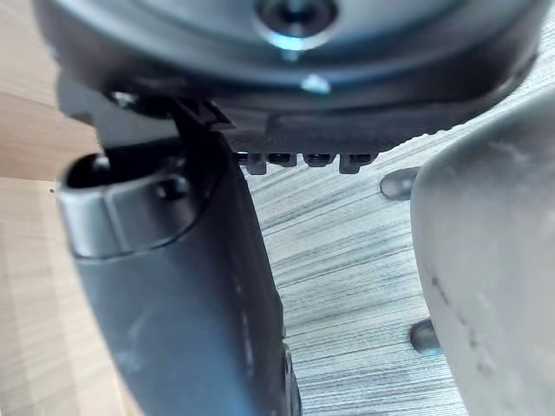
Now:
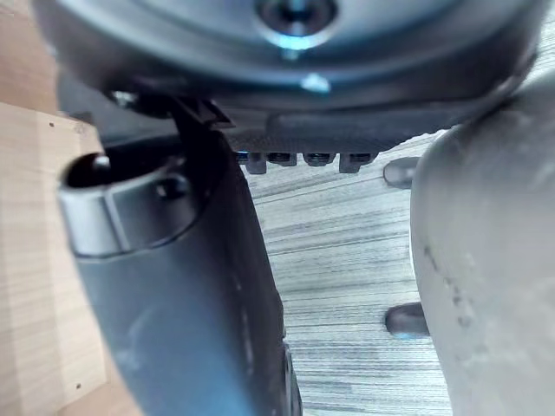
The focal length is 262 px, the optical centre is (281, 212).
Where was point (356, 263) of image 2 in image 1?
[370, 282]
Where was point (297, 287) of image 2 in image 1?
[314, 316]
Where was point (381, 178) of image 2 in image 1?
[379, 193]
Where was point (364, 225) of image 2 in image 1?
[371, 243]
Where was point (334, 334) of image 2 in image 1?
[360, 360]
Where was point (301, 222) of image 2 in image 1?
[307, 248]
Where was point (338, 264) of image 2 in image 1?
[352, 286]
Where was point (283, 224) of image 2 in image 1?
[289, 253]
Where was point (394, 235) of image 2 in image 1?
[403, 248]
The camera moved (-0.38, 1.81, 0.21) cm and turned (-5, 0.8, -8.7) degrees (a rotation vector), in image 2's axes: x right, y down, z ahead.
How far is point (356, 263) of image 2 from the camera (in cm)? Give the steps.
Same point in image 1: (370, 282)
Lens distortion: small
With the camera's turn undone = (370, 282) rotated by (5, -0.8, 8.7) degrees = (355, 270)
Parallax in y = 270 - 263 = 7 px, too small to triangulate
Depth by eye ≈ 63.2 cm
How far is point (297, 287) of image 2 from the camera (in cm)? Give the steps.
Same point in image 1: (314, 316)
Lens distortion: small
With the camera's turn undone = (314, 316) rotated by (5, -0.8, 8.7) degrees = (295, 294)
Parallax in y = 294 - 287 = 7 px, too small to triangulate
Depth by eye ≈ 68.9 cm
